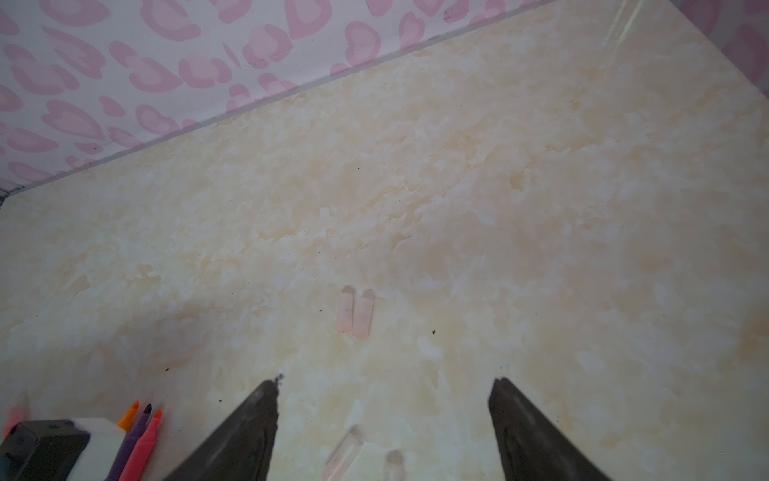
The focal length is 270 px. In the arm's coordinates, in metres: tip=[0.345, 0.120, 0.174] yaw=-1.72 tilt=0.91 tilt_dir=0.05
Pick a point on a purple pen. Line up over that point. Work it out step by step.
Purple pen: pixel (140, 431)
Where the gripper would land: (426, 380)
Offset right in the image ≈ -0.296 m
Offset up in the image ≈ -0.044 m
Image right, in the arm's axes = (cos(yaw), sin(yaw)) = (cos(-1.72), sin(-1.72)) = (-0.149, -0.989)
Image up, in the arm's axes = (-sin(yaw), cos(yaw)) = (0.989, -0.149)
Move = offset right · image right + offset up · image up = -0.296 · (-0.149, -0.989) + (-0.044) · (0.989, -0.149) = (0.001, 0.299) m
Target = tip + move = (0.345, 0.120) + (0.001, 0.299) = (0.346, 0.419) m
Length of the move = √(0.001² + 0.299²) = 0.299 m
Lined up already (within 0.02 m)? 0.299 ≥ 0.02, so no
